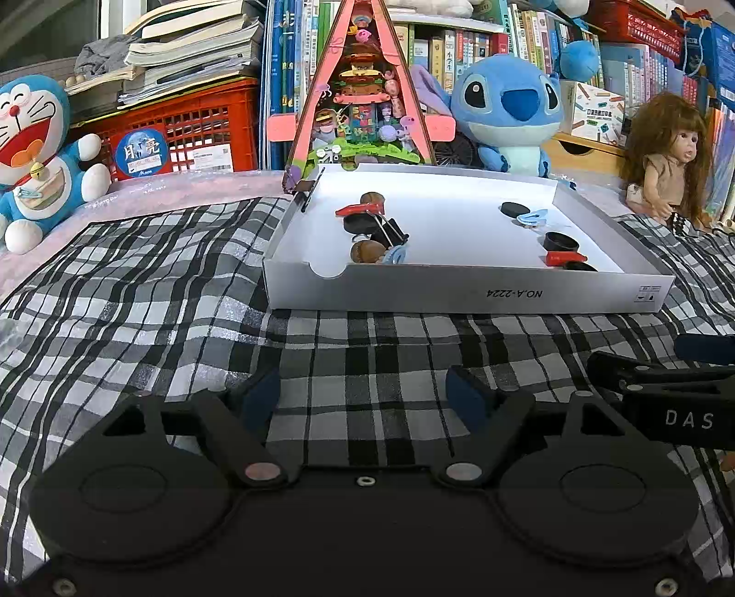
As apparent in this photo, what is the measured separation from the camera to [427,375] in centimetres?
16.5

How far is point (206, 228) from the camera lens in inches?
11.11

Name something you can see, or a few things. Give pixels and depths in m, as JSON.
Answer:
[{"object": "checked cloth", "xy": [138, 285], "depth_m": 0.215}, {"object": "white tray", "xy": [459, 294], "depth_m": 0.192}]

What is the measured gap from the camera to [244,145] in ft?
1.382

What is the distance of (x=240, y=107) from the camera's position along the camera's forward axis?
38.9 cm

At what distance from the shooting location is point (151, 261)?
0.807 feet

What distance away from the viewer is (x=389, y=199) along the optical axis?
1.120 ft

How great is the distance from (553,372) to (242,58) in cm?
46.0

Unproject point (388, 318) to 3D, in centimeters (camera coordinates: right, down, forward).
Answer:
(1.3, 1.6, 19.7)

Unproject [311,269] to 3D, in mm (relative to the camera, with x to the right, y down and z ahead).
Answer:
(-29, -11, 183)

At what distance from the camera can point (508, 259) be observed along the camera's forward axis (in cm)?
25.6

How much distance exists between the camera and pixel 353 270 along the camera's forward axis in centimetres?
18.4

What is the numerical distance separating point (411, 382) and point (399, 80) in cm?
31.3

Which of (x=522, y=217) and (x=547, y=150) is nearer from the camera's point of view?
(x=522, y=217)

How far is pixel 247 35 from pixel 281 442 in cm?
45.2

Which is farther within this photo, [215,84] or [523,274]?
[215,84]

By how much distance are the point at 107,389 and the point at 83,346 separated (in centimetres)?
5.3

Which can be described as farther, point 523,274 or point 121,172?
point 121,172
